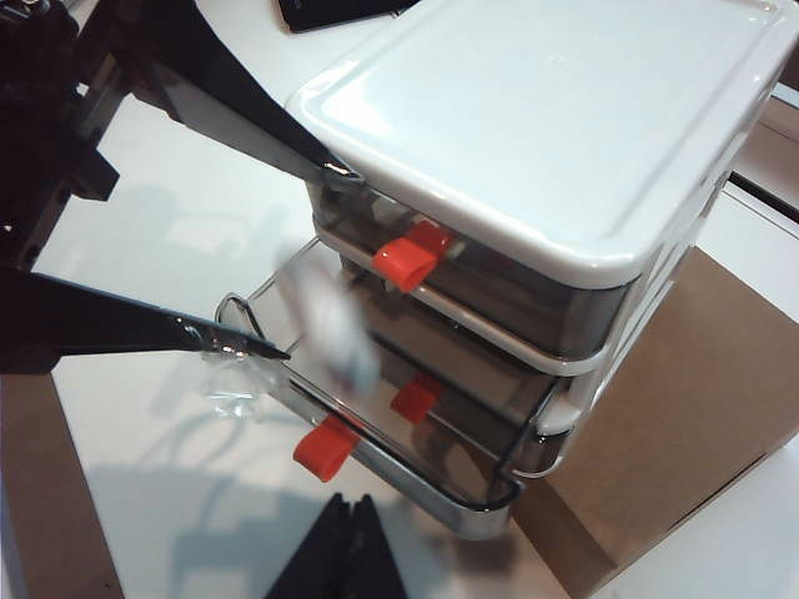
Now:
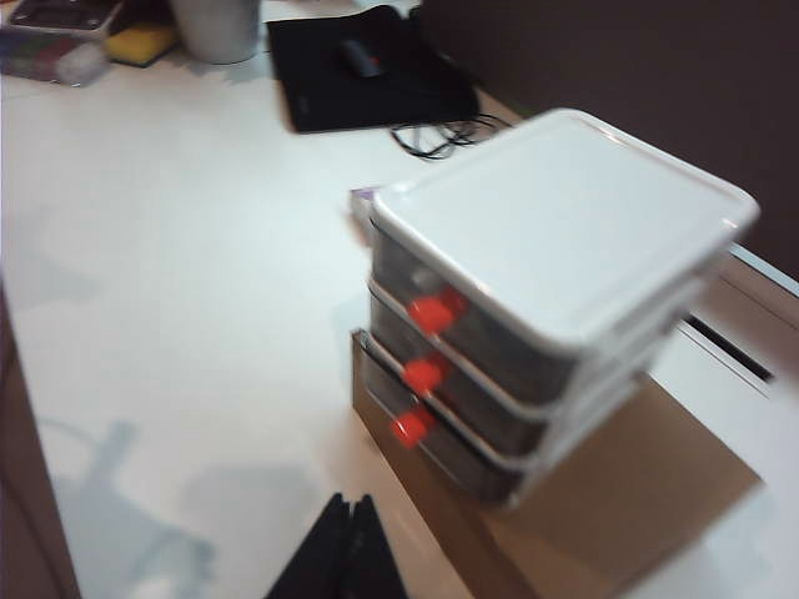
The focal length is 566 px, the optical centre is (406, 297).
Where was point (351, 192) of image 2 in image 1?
hidden
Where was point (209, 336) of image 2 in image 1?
[216, 259]
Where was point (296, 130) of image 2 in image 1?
[290, 30]
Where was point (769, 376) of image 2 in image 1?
out of view
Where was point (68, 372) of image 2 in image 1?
hidden
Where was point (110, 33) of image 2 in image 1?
out of view
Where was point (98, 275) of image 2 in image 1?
[97, 206]
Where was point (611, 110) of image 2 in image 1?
out of view
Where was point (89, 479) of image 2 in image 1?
[103, 414]
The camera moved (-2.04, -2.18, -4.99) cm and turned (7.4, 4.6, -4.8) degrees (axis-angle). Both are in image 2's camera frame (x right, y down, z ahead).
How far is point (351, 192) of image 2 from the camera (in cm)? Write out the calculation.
Match in image 1: hidden, so can't triangulate
Estimated depth ≈ 65.3 cm
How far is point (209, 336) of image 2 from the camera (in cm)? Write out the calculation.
Match in image 1: (216, 259)
Lens distortion: small
Without the rotation = (216, 259) rotated by (-7.4, -4.6, 4.8) degrees = (165, 314)
Disparity in x = 165 − 209 = -44 px
Pixels from centre = 165 − 406 = -241 px
Depth = (focal length × move right − pixels from centre × move ahead) ÷ disparity = (566 × (-2.04) − (-241) × (-4.99)) ÷ (-44) = (-1154.64 − 1202.59) ÷ (-44) = -2357.23 ÷ (-44) = 53.6 cm
